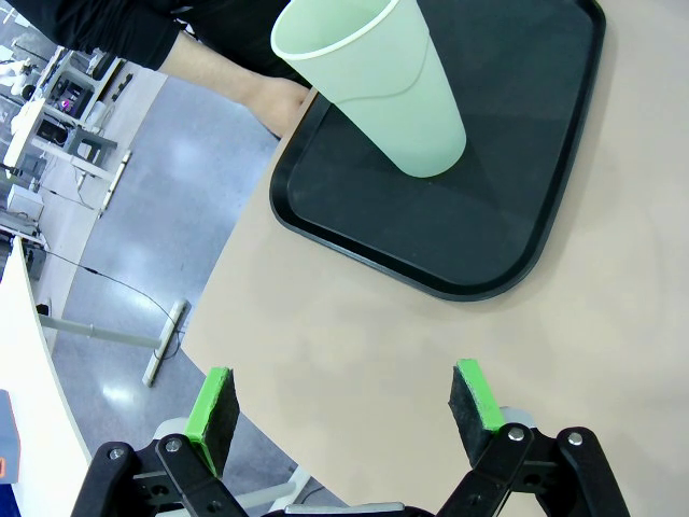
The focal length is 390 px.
Distance of point 42,303 relative to point 617,172, in centimeters? Number only.
422.6
Between point 124,275 and point 458,35, what's the distance, in centimeters? Number only.
237.8
Which is further into the scene, point 42,303 or point 617,172?
point 42,303
